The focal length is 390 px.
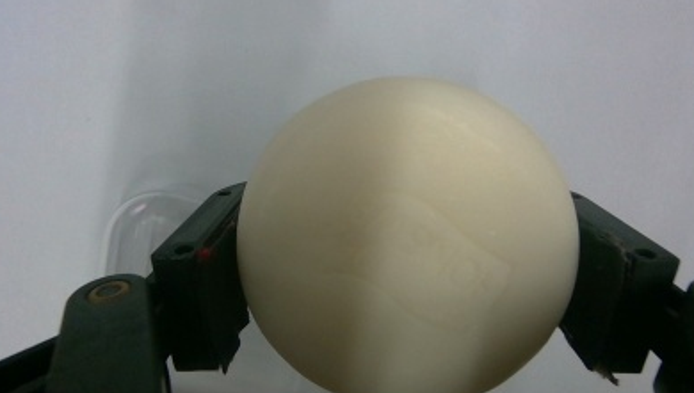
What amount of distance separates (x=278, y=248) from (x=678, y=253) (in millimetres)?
168

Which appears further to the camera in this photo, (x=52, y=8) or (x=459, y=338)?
(x=52, y=8)

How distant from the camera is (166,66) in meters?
0.16

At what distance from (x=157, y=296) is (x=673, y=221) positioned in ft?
0.60

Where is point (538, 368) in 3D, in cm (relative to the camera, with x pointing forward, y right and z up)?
(16.4, 8.3, -7.5)

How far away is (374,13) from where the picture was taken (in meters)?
0.15

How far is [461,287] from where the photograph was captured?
0.07 m

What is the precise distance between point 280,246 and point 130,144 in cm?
12.4

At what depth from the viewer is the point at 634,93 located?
145 millimetres

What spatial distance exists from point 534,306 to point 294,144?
53 millimetres

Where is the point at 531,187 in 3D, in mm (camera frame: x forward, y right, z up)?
(68, 33, 2)

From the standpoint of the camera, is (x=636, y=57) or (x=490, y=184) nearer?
(x=490, y=184)

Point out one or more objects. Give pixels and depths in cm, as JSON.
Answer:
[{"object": "cream ball", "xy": [408, 240], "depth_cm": 6.7}]

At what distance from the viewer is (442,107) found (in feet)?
0.22

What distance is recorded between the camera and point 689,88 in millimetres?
143

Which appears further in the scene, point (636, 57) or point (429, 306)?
point (636, 57)

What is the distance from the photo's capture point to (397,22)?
14.8cm

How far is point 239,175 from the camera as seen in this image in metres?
0.16
